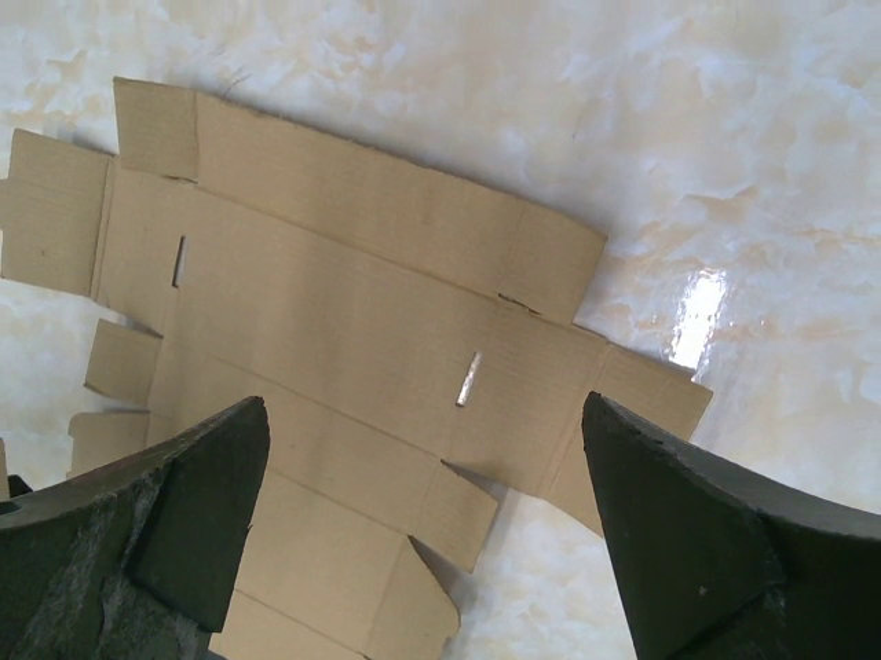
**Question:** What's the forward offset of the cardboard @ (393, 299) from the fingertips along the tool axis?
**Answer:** Estimated 110 mm.

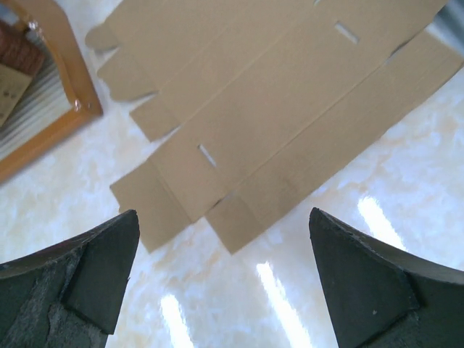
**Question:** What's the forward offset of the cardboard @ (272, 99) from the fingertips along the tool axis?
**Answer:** Estimated 154 mm.

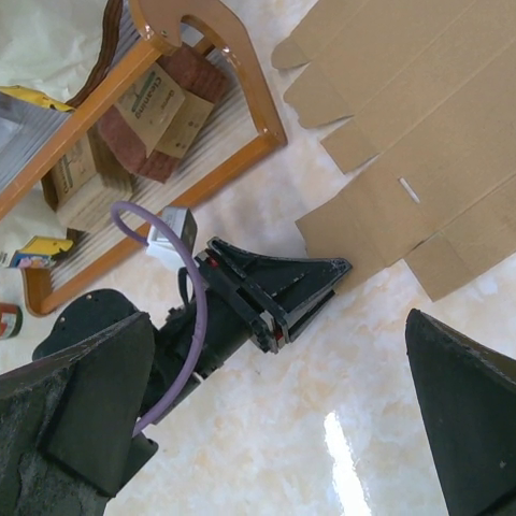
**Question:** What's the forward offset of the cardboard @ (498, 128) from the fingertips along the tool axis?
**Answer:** Estimated 213 mm.

